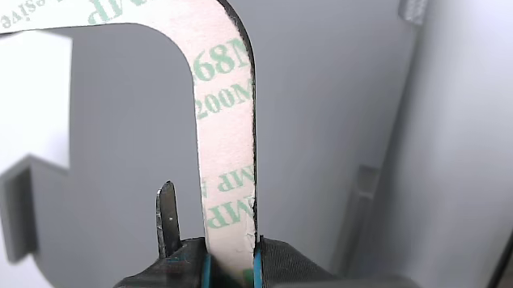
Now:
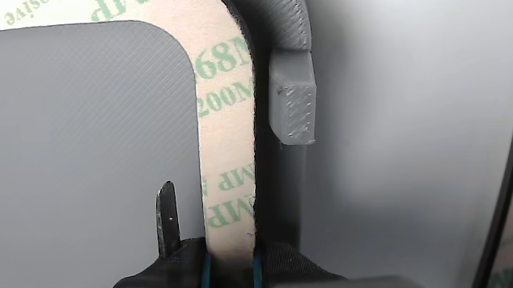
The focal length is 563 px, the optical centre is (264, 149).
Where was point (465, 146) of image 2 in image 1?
out of view
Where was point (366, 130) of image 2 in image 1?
[455, 71]
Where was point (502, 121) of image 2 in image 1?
out of view
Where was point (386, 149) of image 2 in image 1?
[466, 89]
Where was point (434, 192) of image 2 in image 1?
[495, 134]
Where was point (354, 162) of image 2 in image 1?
[442, 93]
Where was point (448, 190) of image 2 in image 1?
[506, 135]
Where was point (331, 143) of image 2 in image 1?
[429, 74]
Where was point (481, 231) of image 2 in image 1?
out of view
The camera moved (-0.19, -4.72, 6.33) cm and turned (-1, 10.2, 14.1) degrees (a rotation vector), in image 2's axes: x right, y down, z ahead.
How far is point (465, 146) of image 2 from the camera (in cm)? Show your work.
Same point in image 1: out of view, so can't triangulate
Depth by eye ≈ 18.2 cm
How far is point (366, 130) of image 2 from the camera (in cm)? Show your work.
Same point in image 1: (455, 71)
Lens distortion: too large to triangulate
Depth by eye ≈ 18.0 cm
